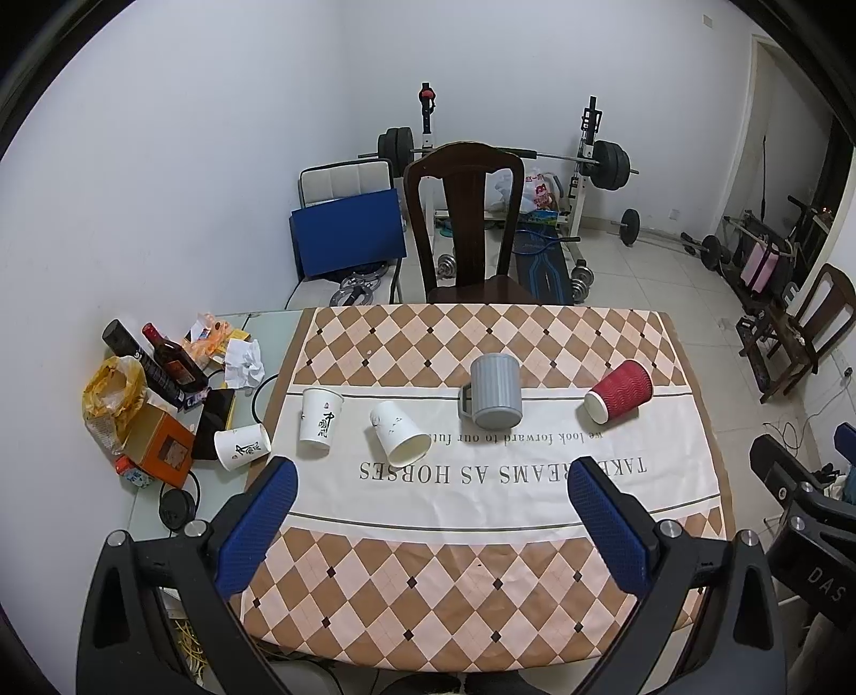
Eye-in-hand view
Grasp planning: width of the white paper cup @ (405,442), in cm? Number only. 5.7
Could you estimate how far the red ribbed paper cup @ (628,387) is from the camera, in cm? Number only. 47.5
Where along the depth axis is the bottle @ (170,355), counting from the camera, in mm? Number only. 516
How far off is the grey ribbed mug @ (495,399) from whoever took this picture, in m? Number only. 0.481
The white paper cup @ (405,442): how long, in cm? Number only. 10.4
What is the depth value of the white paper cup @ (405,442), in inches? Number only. 19.0
